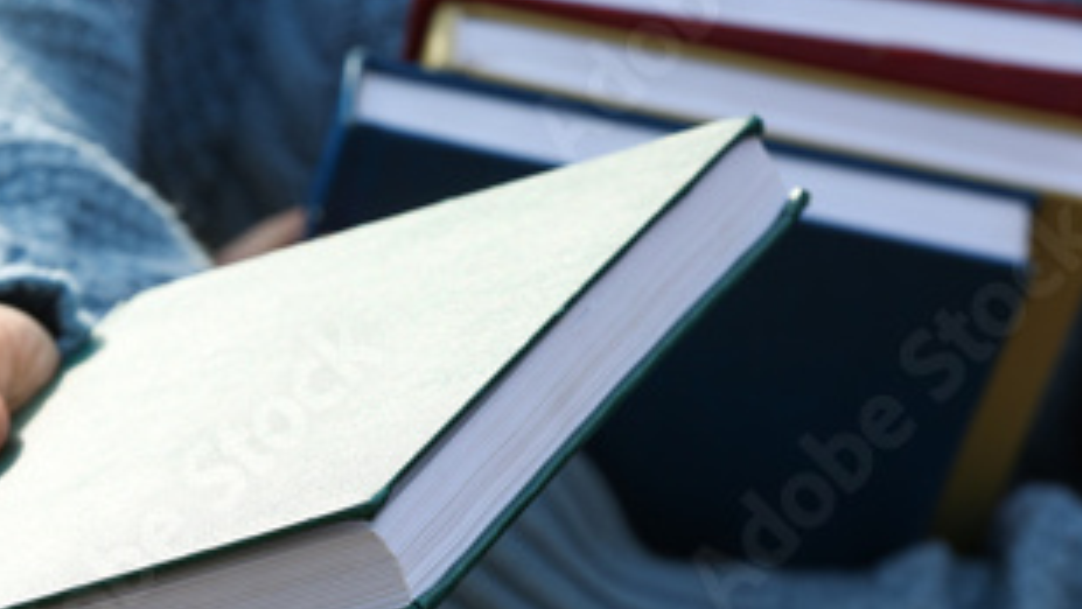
Is the book with dark blue cover at [772, 358] or the hardcover book at [253, 456] the nearer one?
Answer:
the hardcover book
Checking: how far is the book's front cover at [243, 407] from my camera right now?
Answer:
approx. 20.6 inches
